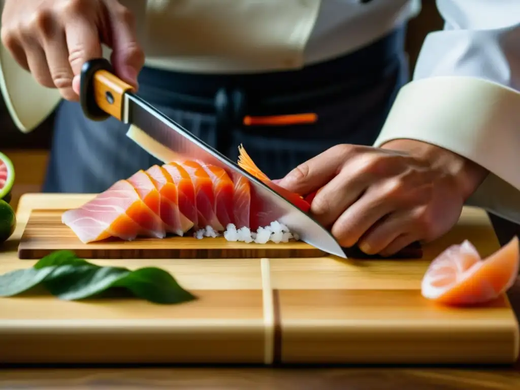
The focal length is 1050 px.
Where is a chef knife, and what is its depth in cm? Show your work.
Location: (183, 145)
Endpoints: (82, 77), (346, 256)
Size in pixels = √((346 - 82)² + (256 - 77)²) = 319 px
Actual size ≈ 26.1 cm
Depth = focal length × actual size / size in pixels = 1050 × 26.1 / 319 = 85.9 cm
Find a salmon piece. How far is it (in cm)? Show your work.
Location: (111, 215)
Endpoints: (63, 222), (150, 209)
Size in pixels = √((150 - 63)² + (222 - 209)²) = 88 px
Actual size ≈ 7.1 cm
Depth = focal length × actual size / size in pixels = 1050 × 7.1 / 88 = 84.7 cm
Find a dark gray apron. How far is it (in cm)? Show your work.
Location: (223, 110)
Endpoints: (51, 155), (408, 77)
Size in pixels = √((408 - 51)² + (155 - 77)²) = 365 px
Actual size ≈ 35.2 cm
Depth = focal length × actual size / size in pixels = 1050 × 35.2 / 365 = 101.3 cm
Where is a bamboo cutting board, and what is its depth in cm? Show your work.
Location: (171, 247)
Endpoints: (21, 237), (420, 256)
Size in pixels = √((420 - 21)² + (256 - 237)²) = 399 px
Actual size ≈ 32.1 cm
Depth = focal length × actual size / size in pixels = 1050 × 32.1 / 399 = 84.5 cm
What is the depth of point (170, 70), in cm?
97.8
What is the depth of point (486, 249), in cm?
86.1
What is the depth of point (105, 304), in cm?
76.5
